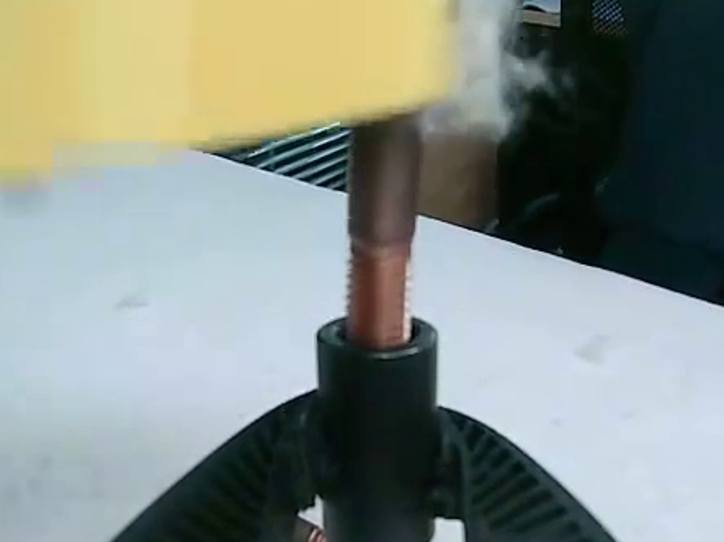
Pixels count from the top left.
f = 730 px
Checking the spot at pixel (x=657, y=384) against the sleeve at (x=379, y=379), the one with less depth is the sleeve at (x=379, y=379).
